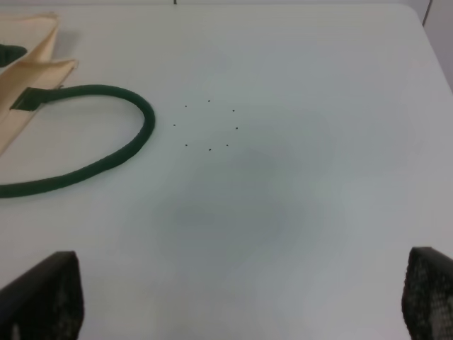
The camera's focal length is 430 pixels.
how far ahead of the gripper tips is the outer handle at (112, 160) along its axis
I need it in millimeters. 347 millimeters
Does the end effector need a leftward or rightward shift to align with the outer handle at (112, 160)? left
